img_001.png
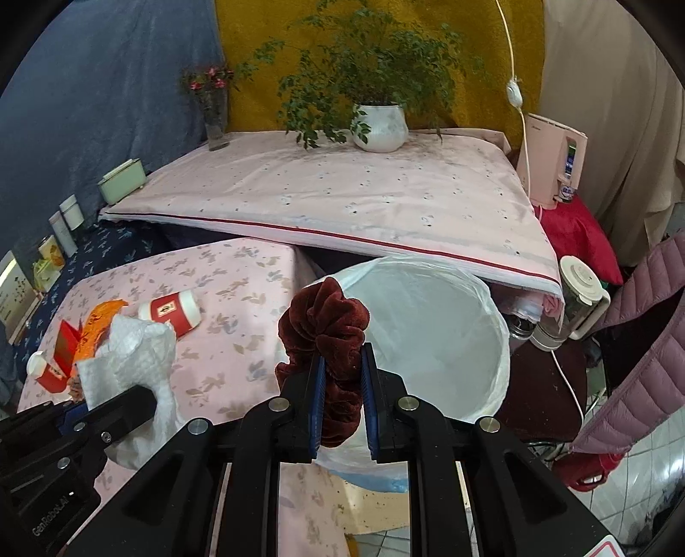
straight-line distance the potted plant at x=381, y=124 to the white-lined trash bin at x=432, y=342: 55 cm
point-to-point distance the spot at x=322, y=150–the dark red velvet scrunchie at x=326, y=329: 72 cm
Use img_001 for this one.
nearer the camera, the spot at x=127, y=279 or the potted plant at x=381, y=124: the spot at x=127, y=279
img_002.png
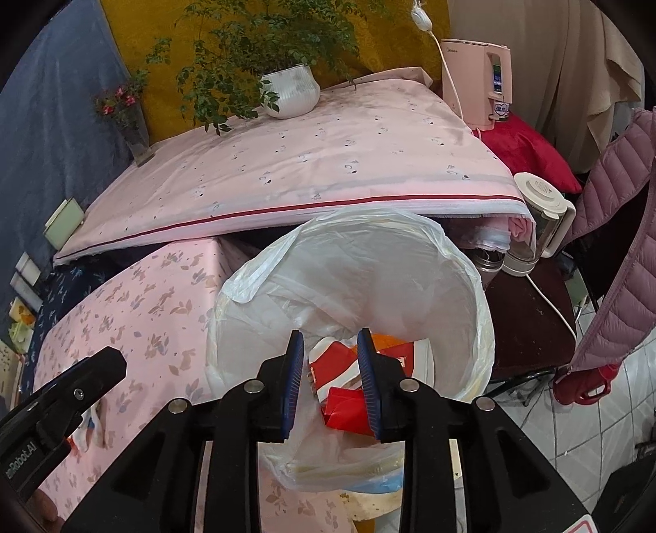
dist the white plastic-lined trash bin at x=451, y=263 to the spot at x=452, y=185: 10 cm
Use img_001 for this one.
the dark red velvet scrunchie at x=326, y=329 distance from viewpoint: 12 cm
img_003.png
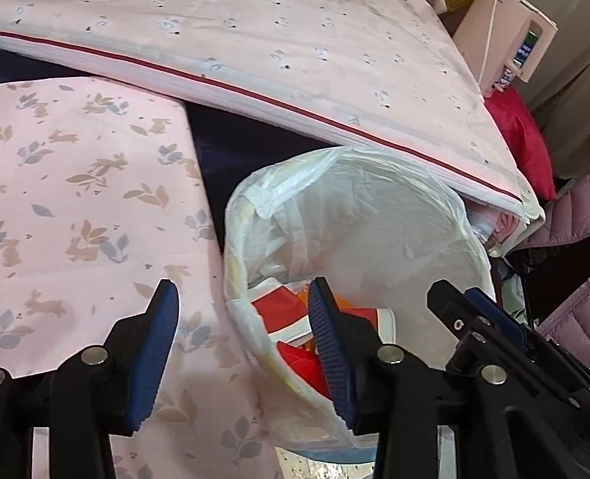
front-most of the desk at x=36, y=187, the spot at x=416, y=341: the desk at x=36, y=187
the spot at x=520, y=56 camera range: 59 cm
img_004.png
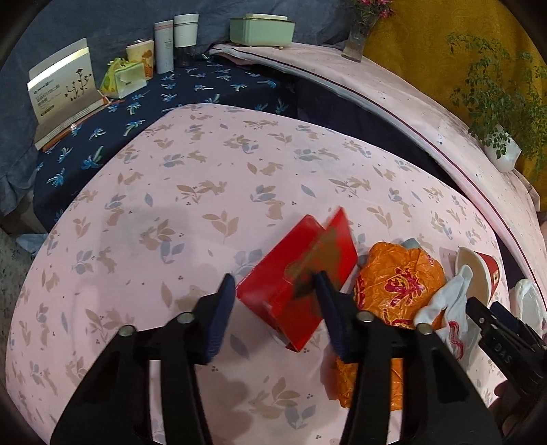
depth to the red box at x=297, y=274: 11 cm
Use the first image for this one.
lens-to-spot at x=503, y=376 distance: 22 cm
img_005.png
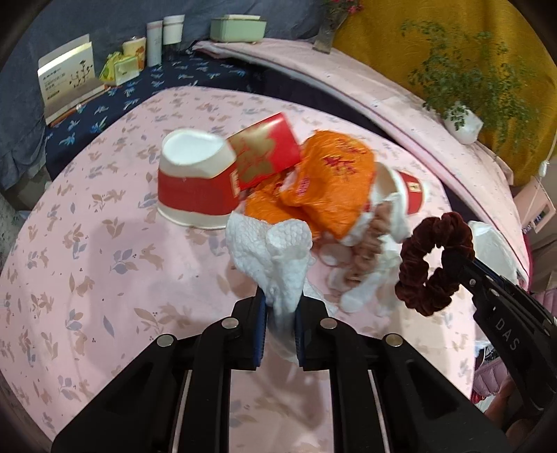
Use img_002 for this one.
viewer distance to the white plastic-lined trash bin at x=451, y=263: 22 cm
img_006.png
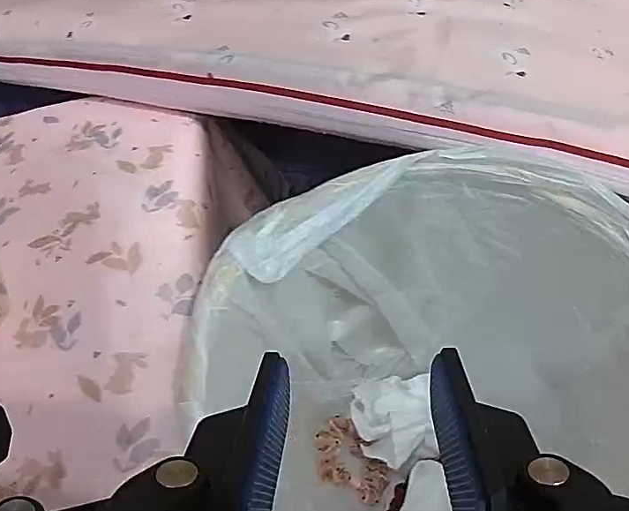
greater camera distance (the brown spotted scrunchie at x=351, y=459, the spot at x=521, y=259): the brown spotted scrunchie at x=351, y=459
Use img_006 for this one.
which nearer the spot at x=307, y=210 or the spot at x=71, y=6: the spot at x=307, y=210
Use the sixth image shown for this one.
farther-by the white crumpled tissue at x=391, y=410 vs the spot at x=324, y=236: 12 cm
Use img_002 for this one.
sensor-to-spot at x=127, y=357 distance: 24 cm
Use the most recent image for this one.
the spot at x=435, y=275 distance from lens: 37 cm
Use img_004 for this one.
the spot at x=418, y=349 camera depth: 5 cm
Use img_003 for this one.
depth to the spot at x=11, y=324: 17 cm
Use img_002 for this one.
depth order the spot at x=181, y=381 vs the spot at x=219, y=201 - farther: the spot at x=219, y=201
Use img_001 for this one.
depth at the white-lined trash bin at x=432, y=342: 40 cm
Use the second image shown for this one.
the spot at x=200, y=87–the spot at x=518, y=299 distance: 88 cm
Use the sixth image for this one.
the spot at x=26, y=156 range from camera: 37 cm
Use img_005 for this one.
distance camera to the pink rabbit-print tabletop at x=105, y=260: 16 cm
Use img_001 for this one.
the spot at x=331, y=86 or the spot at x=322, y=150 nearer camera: the spot at x=331, y=86
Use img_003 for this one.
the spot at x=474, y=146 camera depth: 40 cm
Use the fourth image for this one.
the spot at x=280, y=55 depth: 44 cm
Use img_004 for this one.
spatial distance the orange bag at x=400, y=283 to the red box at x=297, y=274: 9 cm
